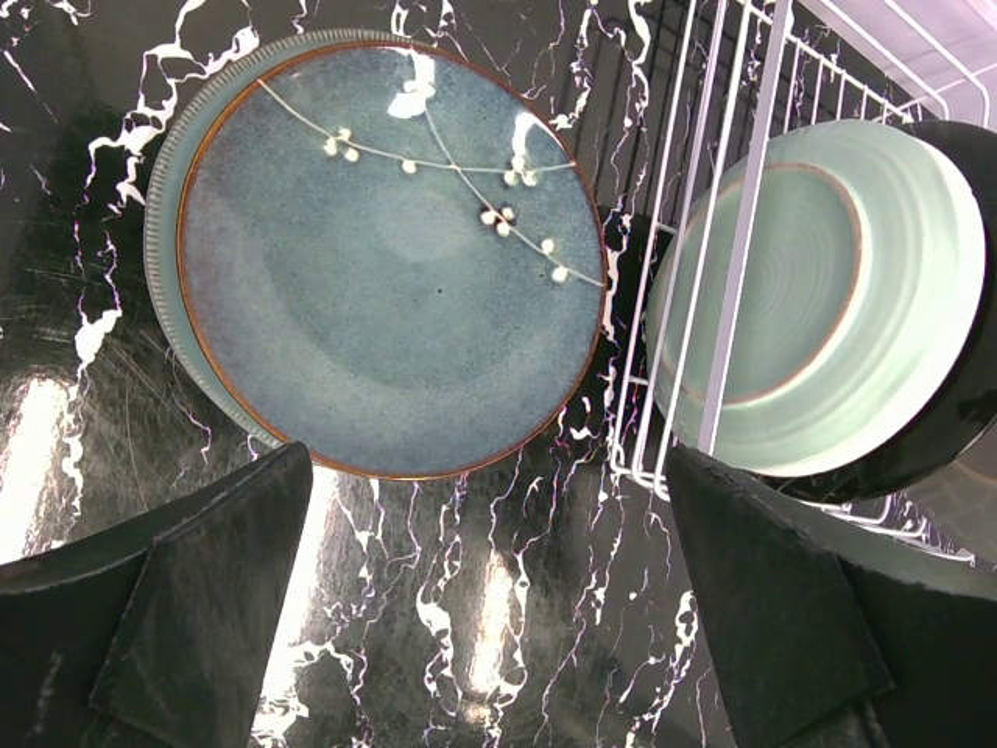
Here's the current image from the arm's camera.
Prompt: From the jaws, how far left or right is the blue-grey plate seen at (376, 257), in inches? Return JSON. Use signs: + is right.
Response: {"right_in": -2.4}

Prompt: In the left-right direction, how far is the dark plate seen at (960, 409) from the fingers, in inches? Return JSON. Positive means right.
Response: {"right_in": 8.2}

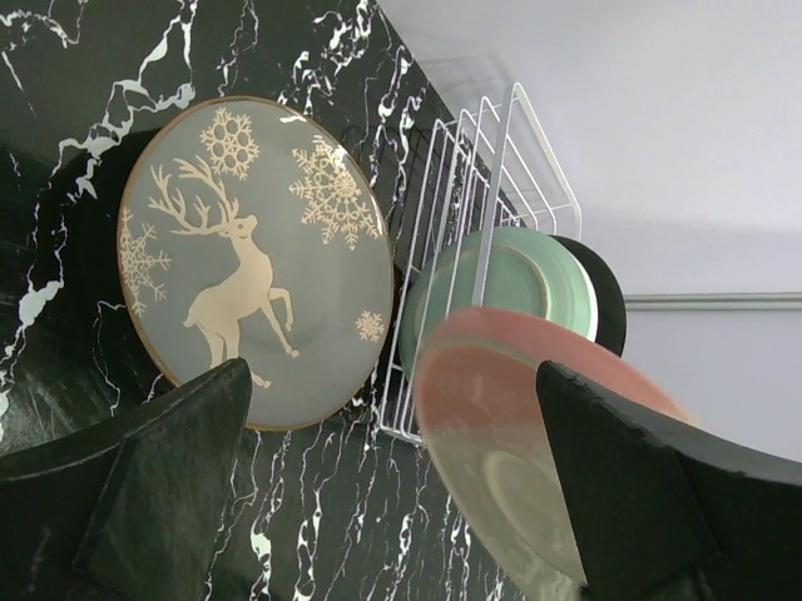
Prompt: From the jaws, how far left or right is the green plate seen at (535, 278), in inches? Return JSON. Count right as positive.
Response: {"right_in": 4.7}

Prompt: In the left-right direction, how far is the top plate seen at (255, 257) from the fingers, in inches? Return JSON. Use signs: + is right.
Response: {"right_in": -3.7}

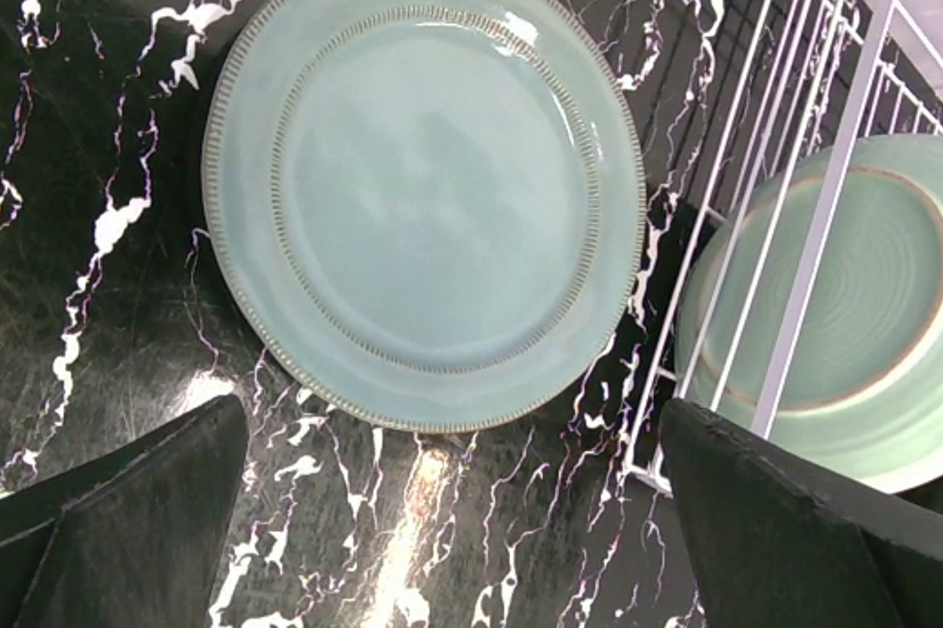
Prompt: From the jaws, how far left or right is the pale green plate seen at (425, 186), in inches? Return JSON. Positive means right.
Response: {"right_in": -0.8}

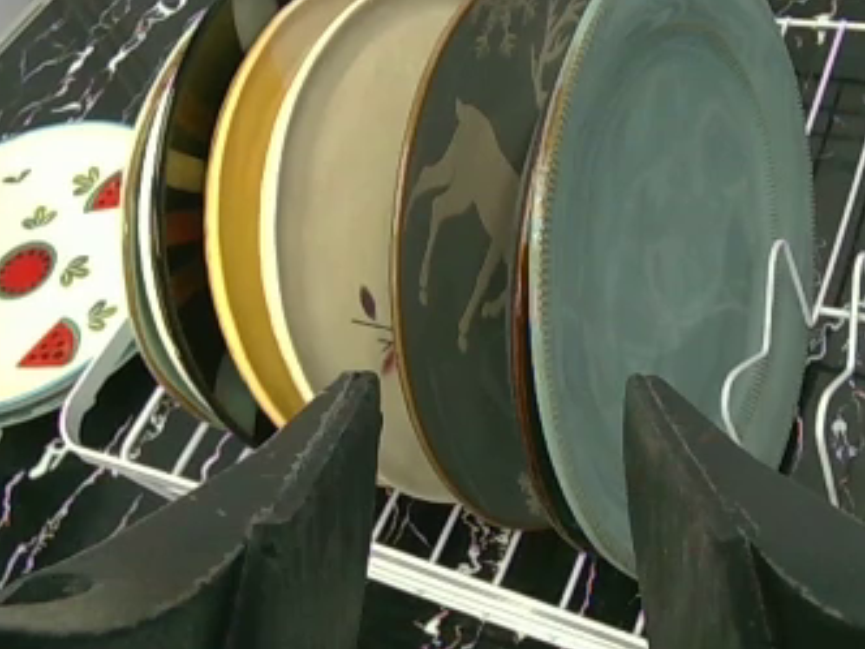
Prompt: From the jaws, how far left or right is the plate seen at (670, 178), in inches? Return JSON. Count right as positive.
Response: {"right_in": 2.2}

